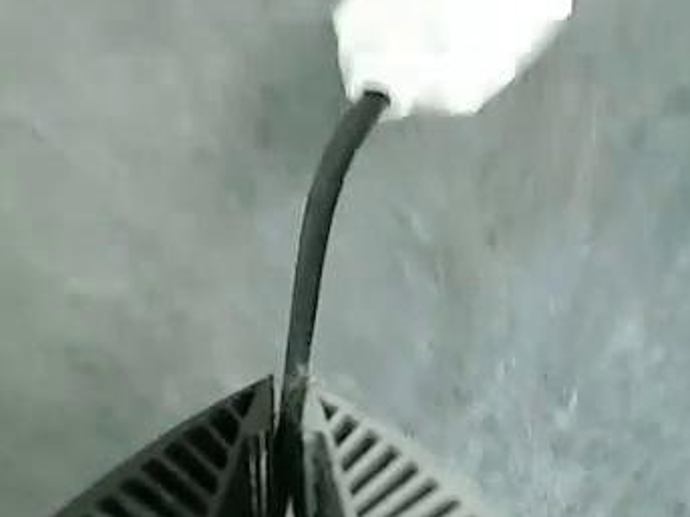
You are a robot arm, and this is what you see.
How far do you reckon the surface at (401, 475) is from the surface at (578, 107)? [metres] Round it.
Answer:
Close to 0.12 meters.
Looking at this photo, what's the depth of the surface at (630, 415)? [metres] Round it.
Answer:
Its depth is about 0.21 meters.
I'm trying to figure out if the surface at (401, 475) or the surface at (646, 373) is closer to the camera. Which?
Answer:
Should be the surface at (401, 475).
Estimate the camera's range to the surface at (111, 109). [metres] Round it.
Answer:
0.24 meters.
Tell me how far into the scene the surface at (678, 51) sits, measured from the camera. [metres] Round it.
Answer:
Roughly 0.20 meters from the viewpoint.
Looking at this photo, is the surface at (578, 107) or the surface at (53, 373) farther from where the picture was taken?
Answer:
The surface at (53, 373) is the more distant one.
